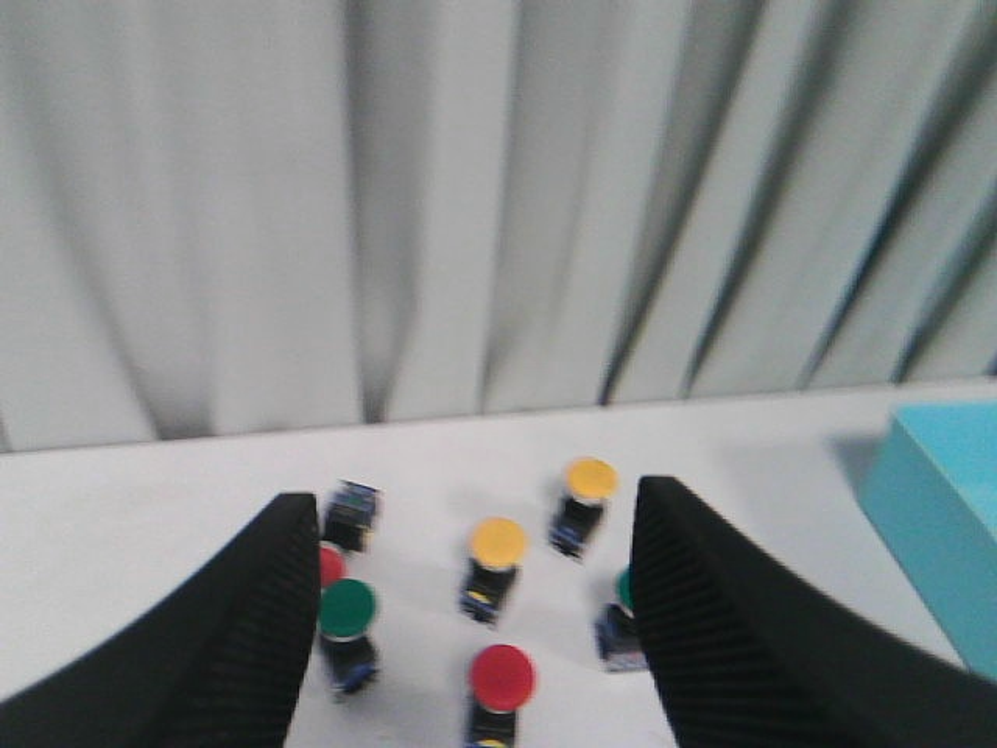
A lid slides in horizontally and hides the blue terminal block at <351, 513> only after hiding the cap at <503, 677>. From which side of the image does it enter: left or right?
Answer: right
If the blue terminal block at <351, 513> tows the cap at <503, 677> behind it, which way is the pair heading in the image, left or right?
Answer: left
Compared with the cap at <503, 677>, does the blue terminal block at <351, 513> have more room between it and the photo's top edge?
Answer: no
